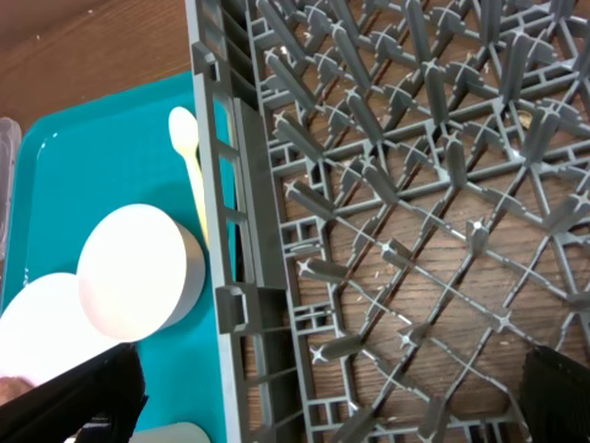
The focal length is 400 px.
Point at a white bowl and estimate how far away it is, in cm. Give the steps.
Location: (141, 265)
Edges: (97, 329), (176, 224)
Span in pixels = √((176 − 97)² + (329 − 224)²) = 131 px
True span ≈ 12.1 cm
Distance from the camera = focal length × true span ÷ span in pixels = 400 × 12.1 ÷ 131 = 36.9 cm
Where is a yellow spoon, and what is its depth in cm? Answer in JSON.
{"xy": [182, 123], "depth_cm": 40.1}
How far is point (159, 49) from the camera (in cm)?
46.0
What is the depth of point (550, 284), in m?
0.269
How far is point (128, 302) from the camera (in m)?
0.378
